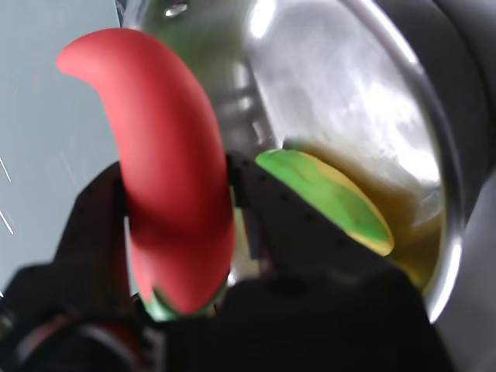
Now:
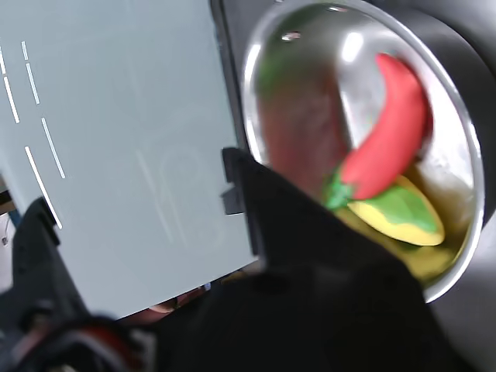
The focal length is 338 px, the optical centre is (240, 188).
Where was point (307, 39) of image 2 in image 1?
[200, 12]
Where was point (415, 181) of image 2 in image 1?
[354, 178]
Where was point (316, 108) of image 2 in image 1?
[222, 94]
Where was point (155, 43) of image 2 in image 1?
[55, 37]
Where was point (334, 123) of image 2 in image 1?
[247, 111]
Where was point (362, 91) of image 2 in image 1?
[279, 70]
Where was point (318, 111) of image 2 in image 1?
[225, 99]
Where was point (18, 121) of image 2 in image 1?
out of view
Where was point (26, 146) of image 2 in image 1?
out of view
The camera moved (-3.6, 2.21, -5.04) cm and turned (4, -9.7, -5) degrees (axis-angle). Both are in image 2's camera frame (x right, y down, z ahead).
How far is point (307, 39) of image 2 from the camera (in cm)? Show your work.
In image 1: (200, 12)
Lens distortion: too large to triangulate
Depth by eye ≈ 23.3 cm
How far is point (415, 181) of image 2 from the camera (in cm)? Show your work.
In image 1: (354, 178)
Lens distortion: too large to triangulate
Depth by eye ≈ 25.7 cm
